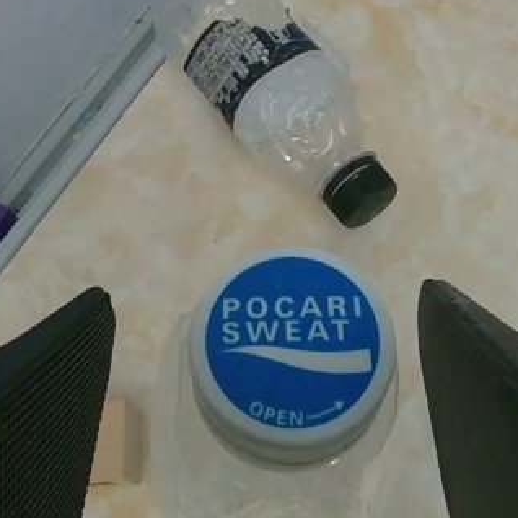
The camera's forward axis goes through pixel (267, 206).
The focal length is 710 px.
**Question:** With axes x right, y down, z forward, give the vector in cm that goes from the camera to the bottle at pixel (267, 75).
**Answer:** (0.0, -5.8, 31.3)

